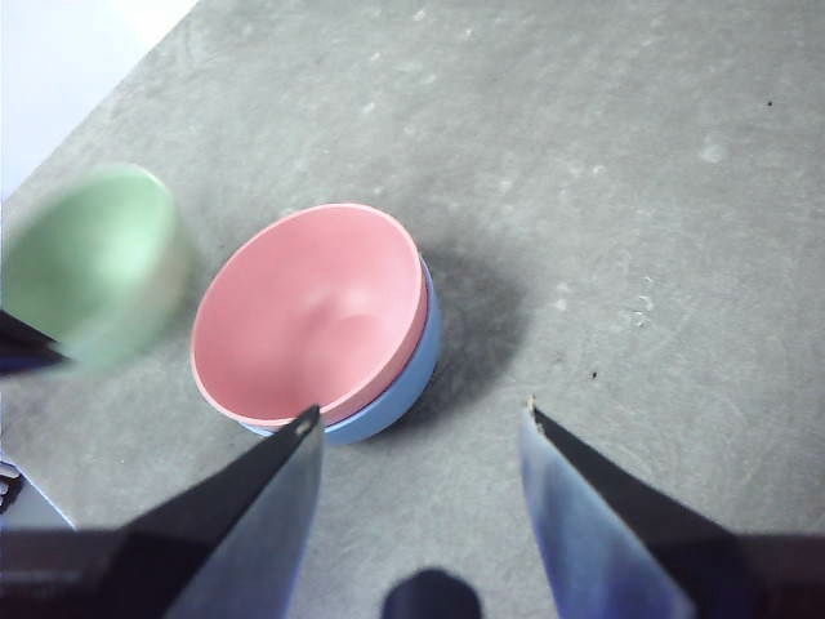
* **fingertip plane to the blue bowl at x=396, y=400:** 166 mm
* **jaw tip to the green bowl at x=96, y=271 distance:** 400 mm
* **required lateral move for the blue bowl at x=396, y=400:** left
